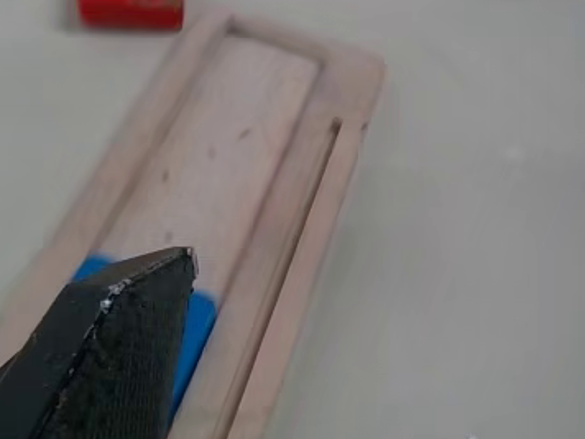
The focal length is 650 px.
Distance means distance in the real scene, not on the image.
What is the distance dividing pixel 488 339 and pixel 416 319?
0.019 m

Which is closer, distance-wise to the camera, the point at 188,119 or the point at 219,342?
the point at 219,342

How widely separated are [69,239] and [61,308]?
85 millimetres

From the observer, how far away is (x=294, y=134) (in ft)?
0.593

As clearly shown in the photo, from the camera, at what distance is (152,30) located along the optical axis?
0.203 metres

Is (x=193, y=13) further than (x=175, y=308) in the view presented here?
Yes

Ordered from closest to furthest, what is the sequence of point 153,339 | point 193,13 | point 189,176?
point 153,339, point 189,176, point 193,13

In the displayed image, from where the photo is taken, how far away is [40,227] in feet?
0.528

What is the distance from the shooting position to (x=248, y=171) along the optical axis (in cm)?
17.3

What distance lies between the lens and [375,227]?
0.553 ft

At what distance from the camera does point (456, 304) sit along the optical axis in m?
0.160

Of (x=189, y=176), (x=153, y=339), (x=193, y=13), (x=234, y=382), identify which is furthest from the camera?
(x=193, y=13)

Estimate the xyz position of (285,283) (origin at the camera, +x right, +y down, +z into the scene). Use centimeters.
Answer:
(-0.1, 1.5, 15.2)

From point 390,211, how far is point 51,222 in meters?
0.084

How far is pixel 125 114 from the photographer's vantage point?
18.3cm

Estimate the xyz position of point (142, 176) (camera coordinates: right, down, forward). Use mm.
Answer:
(-38, -11, 169)

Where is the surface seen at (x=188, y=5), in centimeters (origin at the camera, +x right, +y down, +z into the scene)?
(-3.3, -6.8, 21.1)

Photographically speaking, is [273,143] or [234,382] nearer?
[234,382]

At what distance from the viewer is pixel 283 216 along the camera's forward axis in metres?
0.164

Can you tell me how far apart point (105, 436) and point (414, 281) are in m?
0.104

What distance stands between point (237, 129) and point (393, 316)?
0.220 feet

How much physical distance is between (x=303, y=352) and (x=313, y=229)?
0.031 m

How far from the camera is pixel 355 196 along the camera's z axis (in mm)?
172
